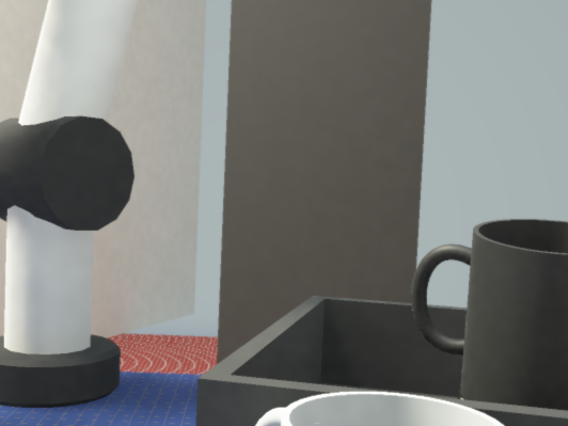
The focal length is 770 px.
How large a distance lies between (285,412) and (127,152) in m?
0.34

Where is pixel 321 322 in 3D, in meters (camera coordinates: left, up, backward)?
(-0.032, -0.092, -0.641)

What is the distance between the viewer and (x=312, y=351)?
0.60m

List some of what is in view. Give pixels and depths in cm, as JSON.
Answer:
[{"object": "mug", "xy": [539, 313], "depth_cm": 41.4}]

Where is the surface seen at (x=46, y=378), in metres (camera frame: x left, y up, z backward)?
(0.171, -0.119, -0.550)

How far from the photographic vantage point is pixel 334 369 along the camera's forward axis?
64.8cm

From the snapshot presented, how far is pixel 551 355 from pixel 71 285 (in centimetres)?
34.6

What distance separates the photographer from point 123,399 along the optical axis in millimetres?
584

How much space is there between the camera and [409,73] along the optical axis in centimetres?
219.6

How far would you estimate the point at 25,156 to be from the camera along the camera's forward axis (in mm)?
550

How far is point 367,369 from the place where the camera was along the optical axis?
64.2cm

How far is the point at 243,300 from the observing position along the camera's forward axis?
7.229ft

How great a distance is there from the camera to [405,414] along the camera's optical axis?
0.34 m
